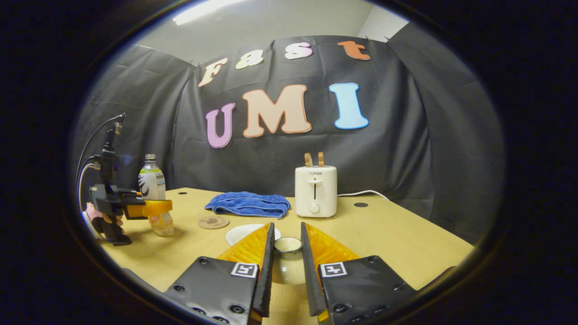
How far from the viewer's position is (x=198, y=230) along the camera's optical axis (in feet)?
0.963

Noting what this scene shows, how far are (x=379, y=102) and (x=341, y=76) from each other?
0.979 ft

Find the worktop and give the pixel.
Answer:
(406, 243)

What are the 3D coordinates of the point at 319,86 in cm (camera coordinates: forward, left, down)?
(72.4, -17.7, -52.8)

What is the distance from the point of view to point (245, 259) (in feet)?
0.244

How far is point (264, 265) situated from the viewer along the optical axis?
0.070 meters

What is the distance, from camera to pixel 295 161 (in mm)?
776

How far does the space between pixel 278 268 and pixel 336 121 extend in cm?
74.9

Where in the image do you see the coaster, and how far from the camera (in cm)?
(213, 222), 35.4 cm

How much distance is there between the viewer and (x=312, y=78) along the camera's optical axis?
0.735 metres

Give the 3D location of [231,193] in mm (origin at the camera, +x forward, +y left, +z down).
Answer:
(560, 244, 131)

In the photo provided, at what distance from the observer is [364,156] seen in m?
0.628

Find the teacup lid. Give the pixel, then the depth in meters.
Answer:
[287, 259], 0.102 meters

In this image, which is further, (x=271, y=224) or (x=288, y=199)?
(x=288, y=199)

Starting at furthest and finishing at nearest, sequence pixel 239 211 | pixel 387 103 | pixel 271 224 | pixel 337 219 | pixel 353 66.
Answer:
pixel 353 66 → pixel 387 103 → pixel 239 211 → pixel 337 219 → pixel 271 224

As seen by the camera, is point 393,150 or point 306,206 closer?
point 306,206

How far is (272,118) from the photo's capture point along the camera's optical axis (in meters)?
0.783

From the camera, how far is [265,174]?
81.4 cm

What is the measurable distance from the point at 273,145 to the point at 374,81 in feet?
2.447

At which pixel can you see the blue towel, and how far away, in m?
(248,204), 0.483 m

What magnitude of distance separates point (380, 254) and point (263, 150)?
2.498 ft
